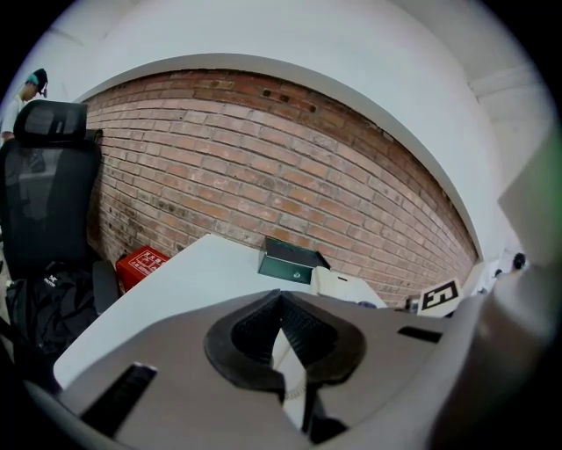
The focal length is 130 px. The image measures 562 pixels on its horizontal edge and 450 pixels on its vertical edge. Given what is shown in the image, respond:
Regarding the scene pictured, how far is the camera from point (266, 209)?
1.705 ft

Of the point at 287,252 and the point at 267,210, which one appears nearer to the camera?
the point at 287,252

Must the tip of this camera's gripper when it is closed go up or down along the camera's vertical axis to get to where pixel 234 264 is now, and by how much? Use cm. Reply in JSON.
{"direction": "down", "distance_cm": 7.5}

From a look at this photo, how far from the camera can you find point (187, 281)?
0.872ft

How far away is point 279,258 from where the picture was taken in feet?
1.33

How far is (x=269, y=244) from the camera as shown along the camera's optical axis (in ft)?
1.56

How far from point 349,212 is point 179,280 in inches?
24.73

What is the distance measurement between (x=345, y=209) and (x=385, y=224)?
0.800 ft

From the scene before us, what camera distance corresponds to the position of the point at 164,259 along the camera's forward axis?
52.5 centimetres

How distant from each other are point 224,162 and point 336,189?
462 mm

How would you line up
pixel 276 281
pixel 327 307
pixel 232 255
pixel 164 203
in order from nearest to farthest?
1. pixel 327 307
2. pixel 276 281
3. pixel 232 255
4. pixel 164 203

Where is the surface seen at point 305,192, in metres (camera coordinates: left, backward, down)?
(-0.096, -0.507, -0.129)

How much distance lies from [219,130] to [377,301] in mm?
962

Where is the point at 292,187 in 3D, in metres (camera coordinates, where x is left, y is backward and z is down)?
(-0.047, -0.502, -0.145)

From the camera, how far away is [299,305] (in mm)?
81

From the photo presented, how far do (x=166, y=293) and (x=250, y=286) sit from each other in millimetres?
207

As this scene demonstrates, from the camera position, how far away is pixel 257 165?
47.8 centimetres

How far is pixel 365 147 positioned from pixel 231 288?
2.341ft

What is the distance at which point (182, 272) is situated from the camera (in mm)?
284

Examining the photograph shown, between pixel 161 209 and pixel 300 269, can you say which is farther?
pixel 161 209

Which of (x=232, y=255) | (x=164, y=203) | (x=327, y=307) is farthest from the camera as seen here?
(x=164, y=203)

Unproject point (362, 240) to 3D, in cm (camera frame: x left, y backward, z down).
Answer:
(-38.4, -56.6, 7.3)

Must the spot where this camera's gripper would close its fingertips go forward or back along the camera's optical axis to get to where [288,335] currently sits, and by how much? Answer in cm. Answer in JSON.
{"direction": "back", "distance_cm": 2.0}

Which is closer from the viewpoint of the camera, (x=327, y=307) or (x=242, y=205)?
(x=327, y=307)

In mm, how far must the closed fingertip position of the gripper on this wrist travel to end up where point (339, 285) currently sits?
338

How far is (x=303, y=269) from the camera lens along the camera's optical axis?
1.358ft

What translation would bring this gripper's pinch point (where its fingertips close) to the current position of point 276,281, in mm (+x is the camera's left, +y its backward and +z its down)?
(22, -286, 125)
